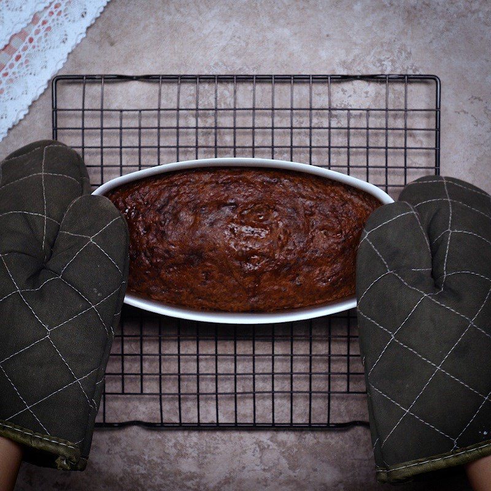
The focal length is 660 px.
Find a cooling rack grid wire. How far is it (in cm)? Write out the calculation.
Location: (264, 129)
Endpoints: (215, 427), (270, 77)
Size in pixels = √((270 − 215)² + (427 − 77)²) = 354 px
True size ≈ 36.5 cm
Distance from the camera = focal length × true size ÷ size in pixels = 660 × 36.5 ÷ 354 = 68.1 cm
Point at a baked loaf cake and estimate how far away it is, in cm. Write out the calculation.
Location: (242, 237)
Endpoints: (130, 235), (358, 239)
Size in pixels = √((358 − 130)² + (239 − 235)²) = 228 px
True size ≈ 21.2 cm
Distance from the camera = focal length × true size ÷ size in pixels = 660 × 21.2 ÷ 228 = 61.4 cm
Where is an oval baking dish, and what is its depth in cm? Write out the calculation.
Location: (242, 315)
Endpoints: (95, 192), (392, 199)
Size in pixels = √((392 − 95)² + (199 − 192)²) = 297 px
True size ≈ 27.9 cm
Distance from the camera = focal length × true size ÷ size in pixels = 660 × 27.9 ÷ 297 = 62.0 cm
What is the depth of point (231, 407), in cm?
68.5
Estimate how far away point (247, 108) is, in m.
0.65
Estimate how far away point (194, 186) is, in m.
0.61
